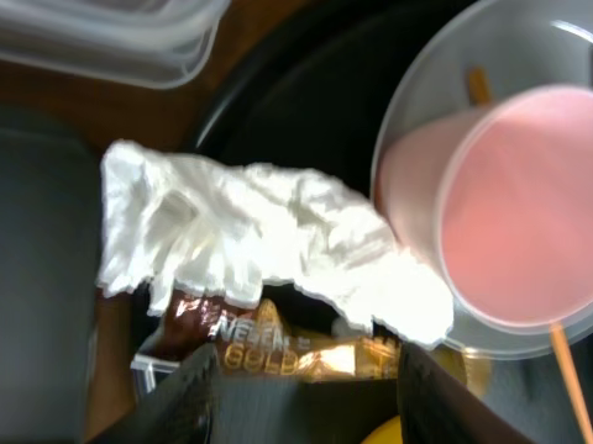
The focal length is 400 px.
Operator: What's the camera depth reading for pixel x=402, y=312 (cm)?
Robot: Around 17.3 cm.
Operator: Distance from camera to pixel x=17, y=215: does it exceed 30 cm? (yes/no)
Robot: No
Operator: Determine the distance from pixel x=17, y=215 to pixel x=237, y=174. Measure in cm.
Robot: Approximately 10.3 cm.
